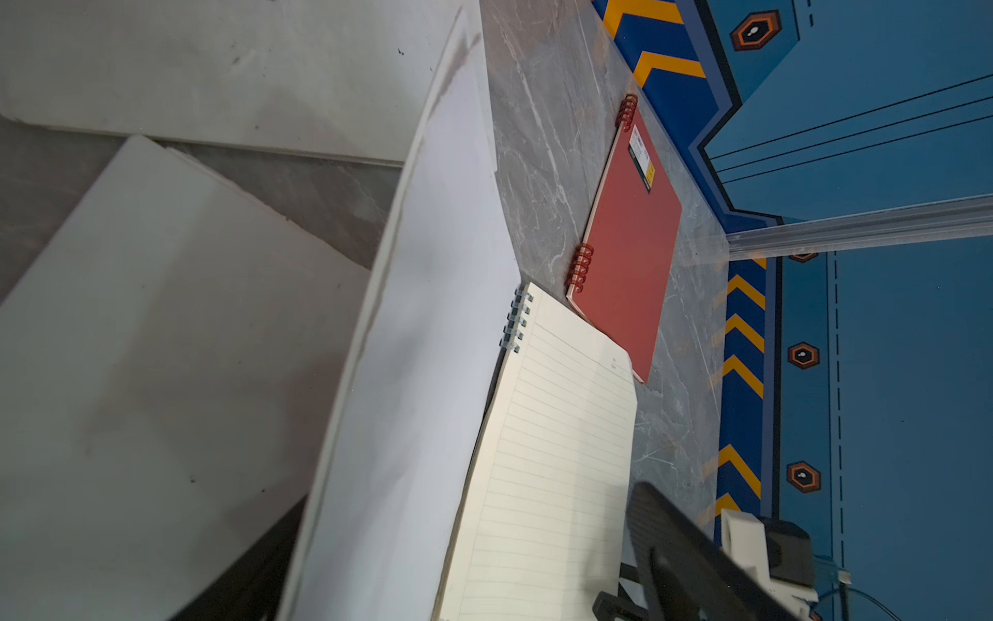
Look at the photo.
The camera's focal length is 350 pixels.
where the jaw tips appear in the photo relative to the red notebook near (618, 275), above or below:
Below.
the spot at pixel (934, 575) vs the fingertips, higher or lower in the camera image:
Lower.
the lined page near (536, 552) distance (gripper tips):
21.8 cm.
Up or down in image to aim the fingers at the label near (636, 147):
Up.
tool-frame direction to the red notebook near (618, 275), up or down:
Down.
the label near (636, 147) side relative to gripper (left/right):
Right.
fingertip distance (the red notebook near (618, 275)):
32.6 cm.
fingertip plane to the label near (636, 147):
38.6 cm.
